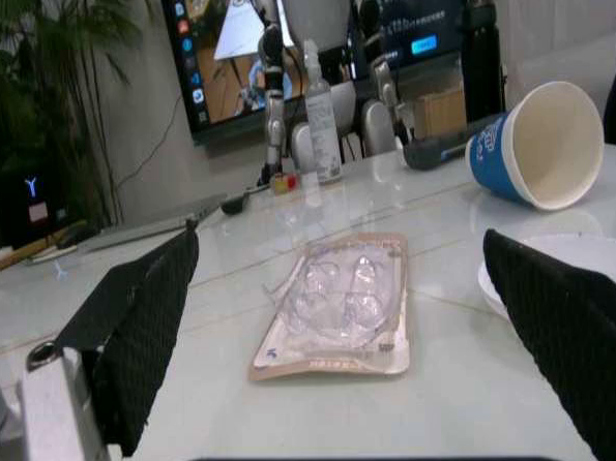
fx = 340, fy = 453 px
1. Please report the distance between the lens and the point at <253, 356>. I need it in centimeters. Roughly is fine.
25 cm
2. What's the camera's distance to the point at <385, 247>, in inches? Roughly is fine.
14 in
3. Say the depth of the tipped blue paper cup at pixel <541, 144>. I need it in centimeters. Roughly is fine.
33 cm
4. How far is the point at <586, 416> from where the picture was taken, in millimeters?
80 mm
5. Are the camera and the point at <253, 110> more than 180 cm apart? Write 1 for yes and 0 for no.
1
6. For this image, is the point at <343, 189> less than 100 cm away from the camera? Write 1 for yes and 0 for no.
1
